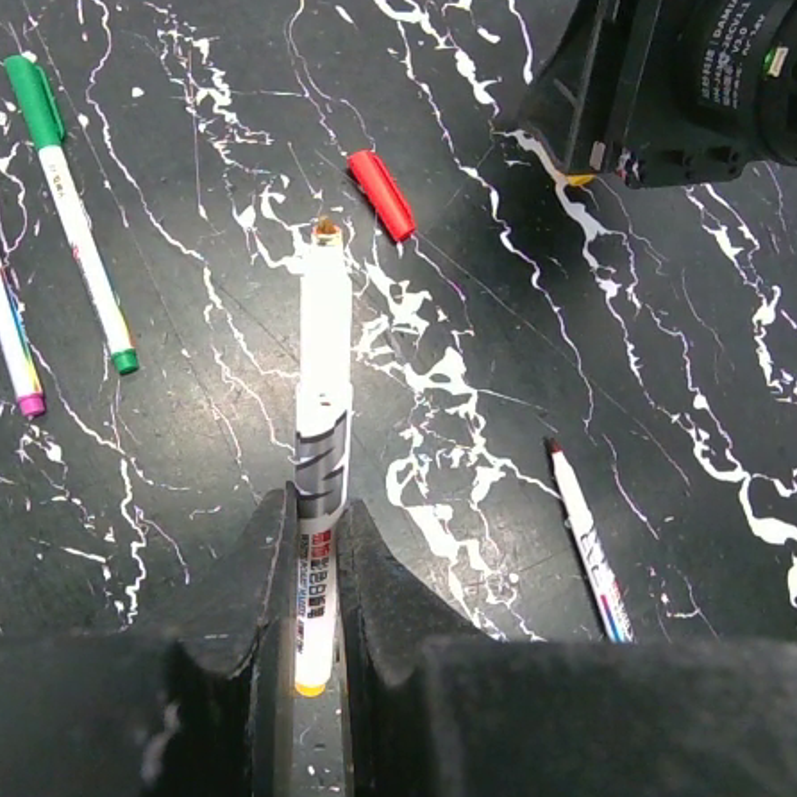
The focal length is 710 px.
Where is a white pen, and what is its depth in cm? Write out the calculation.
Pixel: (27, 79)
Endpoints: (20, 55), (132, 370)
Apparent size = sqrt((132 - 20)^2 + (370 - 55)^2) = 334 px
Actual size ≈ 14.1 cm
Distance = focal length * actual size / apparent size = 710 * 14.1 / 334 = 30.0 cm
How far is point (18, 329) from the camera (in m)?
0.286
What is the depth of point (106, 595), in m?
0.290
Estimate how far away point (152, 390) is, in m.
0.299
